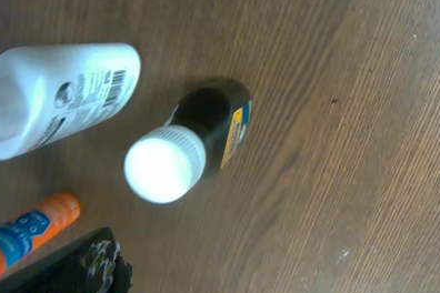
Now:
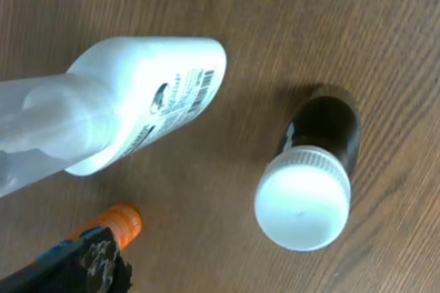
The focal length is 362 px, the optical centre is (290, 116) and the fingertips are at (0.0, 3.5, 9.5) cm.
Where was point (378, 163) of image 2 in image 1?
[275, 142]
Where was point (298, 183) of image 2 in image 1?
[148, 155]
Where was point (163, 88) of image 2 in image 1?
[66, 86]
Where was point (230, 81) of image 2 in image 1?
[146, 78]
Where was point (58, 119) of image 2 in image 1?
out of view
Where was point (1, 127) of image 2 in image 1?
out of view
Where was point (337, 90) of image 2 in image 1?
[234, 82]
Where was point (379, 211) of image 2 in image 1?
[280, 183]
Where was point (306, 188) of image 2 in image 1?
[153, 158]
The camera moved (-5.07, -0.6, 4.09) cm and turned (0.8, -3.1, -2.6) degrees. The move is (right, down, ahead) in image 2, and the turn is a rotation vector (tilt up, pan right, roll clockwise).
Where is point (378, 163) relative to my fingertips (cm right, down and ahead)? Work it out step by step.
Match in image 1: (275, 142)
Lens distortion: small
Without the rotation = (275, 142) rotated by (-0.8, 3.1, 2.6) degrees = (293, 147)
Shift in x = 293 - 378 = -85 px
Pixels from centre = 293 - 290 = 3 px
Depth = (focal length * move right - pixels from centre * move ahead) / shift = (362 * (-5.07) - 3 * 4.09) / (-85) = (-1835.34 - 12.27) / (-85) = -1847.61 / (-85) = 21.7 cm
Right of the camera = (x - centre x) * depth / focal length = (378 - 290) * 21.7 / 362 = 5.3 cm
Down from the camera = (y - centre y) * depth / focal length = (163 - 116) * 21.7 / 362 = 2.8 cm
Offset = (right, down, depth) - fingertips = (5.3, 2.8, 21.7) - (0.0, 3.5, 9.5) = (5.3, -0.7, 12.2) cm
Between the fingers? no
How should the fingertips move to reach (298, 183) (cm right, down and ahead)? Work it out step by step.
Match in image 1: (148, 155)
Lens distortion: small
Without the rotation = (148, 155) rotated by (-0.8, 3.1, 2.6) degrees = (168, 153)
Shift in x = 168 - 298 = -130 px
Pixels from centre = 168 - 290 = -122 px
Depth = (focal length * move right - pixels from centre * move ahead) / shift = (362 * (-5.07) - (-122) * 4.09) / (-130) = (-1835.34 - (-498.98)) / (-130) = -1336.36 / (-130) = 10.3 cm
Right of the camera = (x - centre x) * depth / focal length = (298 - 290) * 10.3 / 362 = 0.2 cm
Down from the camera = (y - centre y) * depth / focal length = (183 - 116) * 10.3 / 362 = 1.9 cm
Offset = (right, down, depth) - fingertips = (0.2, 1.9, 10.3) - (0.0, 3.5, 9.5) = (0.2, -1.6, 0.8) cm
Between the fingers? maybe
